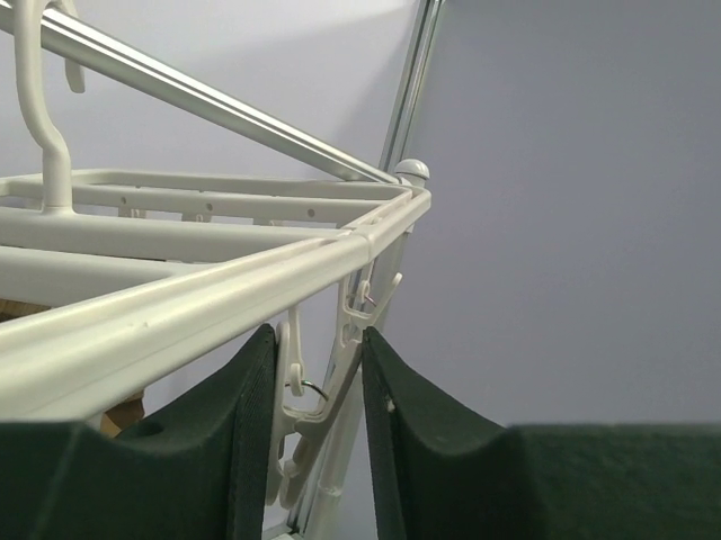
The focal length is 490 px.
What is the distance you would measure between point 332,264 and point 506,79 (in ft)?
2.265

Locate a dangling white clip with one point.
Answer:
[339,389]

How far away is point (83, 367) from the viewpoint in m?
0.075

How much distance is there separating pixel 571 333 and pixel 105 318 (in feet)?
2.210

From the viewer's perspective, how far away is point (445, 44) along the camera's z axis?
31.25 inches

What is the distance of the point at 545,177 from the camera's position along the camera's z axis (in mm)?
694

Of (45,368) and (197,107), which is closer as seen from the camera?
(45,368)

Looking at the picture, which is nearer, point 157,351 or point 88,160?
point 157,351

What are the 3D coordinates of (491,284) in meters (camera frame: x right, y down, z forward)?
(0.191, 0.021, 0.725)

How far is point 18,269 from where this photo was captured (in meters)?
0.129

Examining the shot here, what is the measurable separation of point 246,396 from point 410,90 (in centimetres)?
72.1

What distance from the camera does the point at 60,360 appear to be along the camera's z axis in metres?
0.072

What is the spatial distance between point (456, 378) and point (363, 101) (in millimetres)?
429

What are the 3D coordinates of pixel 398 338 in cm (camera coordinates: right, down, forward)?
(5.9, 11.1, 79.1)

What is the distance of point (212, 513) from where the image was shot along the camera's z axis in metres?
0.057

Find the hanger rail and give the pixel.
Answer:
(130, 326)

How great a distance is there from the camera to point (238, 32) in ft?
1.680

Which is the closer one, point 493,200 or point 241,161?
point 241,161

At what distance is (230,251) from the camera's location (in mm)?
196
